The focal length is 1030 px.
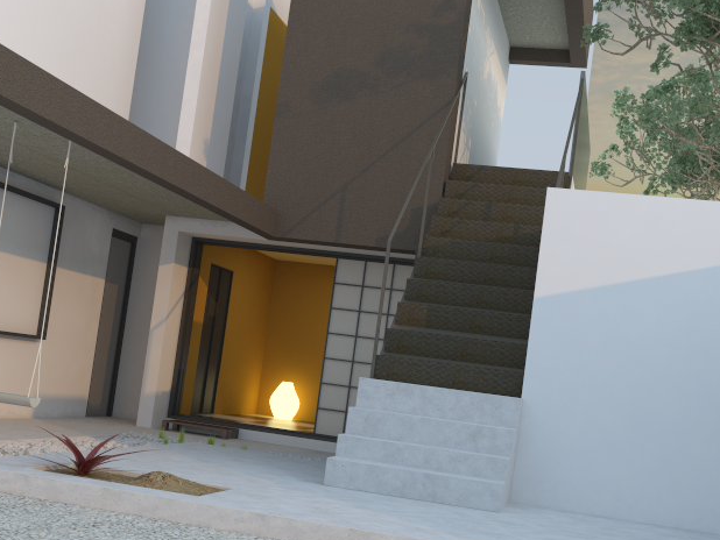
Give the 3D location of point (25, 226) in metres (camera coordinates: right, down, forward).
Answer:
(-3.02, -0.39, 9.36)

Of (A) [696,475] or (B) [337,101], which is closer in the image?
(A) [696,475]

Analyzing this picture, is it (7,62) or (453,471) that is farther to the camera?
(453,471)

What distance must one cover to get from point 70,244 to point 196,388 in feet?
7.53

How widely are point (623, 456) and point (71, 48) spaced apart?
637 centimetres

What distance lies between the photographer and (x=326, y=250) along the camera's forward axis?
10.6 m

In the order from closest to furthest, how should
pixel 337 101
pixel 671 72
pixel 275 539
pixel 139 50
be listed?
1. pixel 275 539
2. pixel 337 101
3. pixel 139 50
4. pixel 671 72

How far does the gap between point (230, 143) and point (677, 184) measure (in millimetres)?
6676

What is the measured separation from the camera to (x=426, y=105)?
9857mm

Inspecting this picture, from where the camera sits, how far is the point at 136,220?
37.4ft

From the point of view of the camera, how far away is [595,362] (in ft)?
23.3

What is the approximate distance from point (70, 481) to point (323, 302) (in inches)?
325

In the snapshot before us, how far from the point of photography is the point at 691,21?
391 inches

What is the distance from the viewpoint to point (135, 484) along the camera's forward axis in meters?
5.59

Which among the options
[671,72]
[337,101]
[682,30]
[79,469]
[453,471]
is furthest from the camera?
[671,72]

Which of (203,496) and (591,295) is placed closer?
(203,496)

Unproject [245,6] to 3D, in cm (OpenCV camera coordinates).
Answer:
(-129, -297, 1180)

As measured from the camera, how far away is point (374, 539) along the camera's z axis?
4.90 metres

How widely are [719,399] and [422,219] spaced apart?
3.09 m

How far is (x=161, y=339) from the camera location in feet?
34.5

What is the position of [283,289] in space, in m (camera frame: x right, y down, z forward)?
(-1.01, 0.26, 13.62)

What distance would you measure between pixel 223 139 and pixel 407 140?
2596 millimetres

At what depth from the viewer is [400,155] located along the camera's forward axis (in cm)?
985
